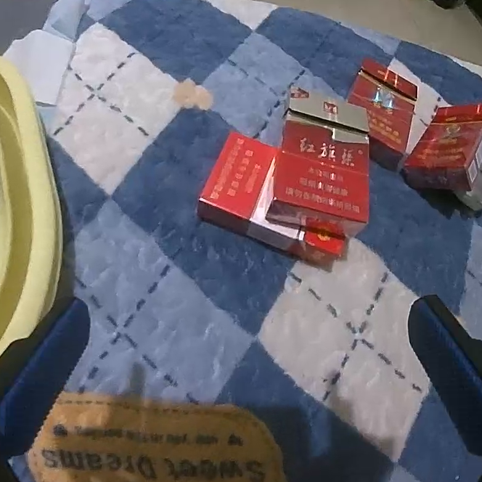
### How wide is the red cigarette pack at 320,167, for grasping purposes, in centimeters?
5.3cm

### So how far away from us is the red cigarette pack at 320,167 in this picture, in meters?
0.207m

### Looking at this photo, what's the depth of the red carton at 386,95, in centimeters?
28.1cm

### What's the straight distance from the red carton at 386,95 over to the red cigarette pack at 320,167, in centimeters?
12.0cm

